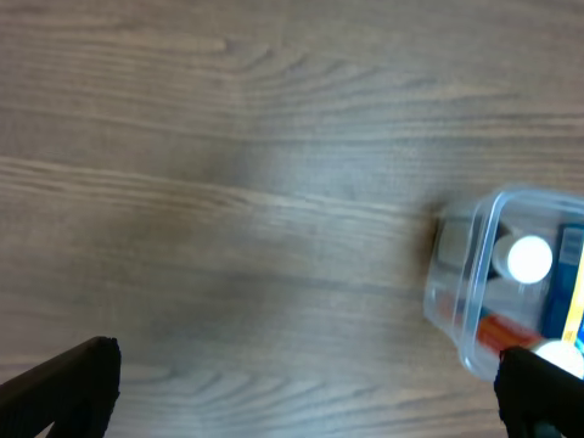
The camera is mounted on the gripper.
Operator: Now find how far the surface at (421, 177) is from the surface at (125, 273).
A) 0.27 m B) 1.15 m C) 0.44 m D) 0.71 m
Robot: A)
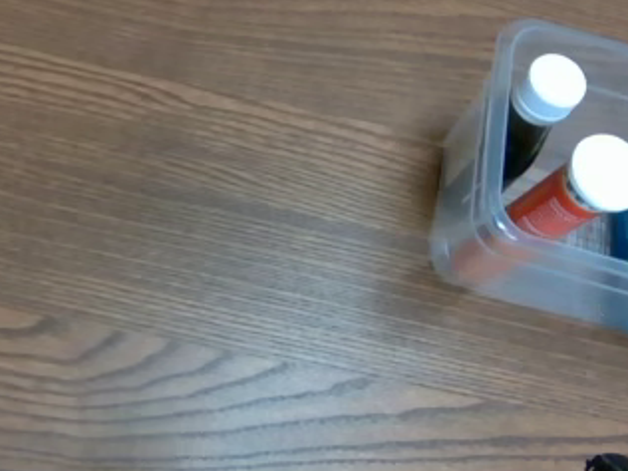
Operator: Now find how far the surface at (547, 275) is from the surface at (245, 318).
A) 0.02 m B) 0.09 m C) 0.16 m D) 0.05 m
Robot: C)
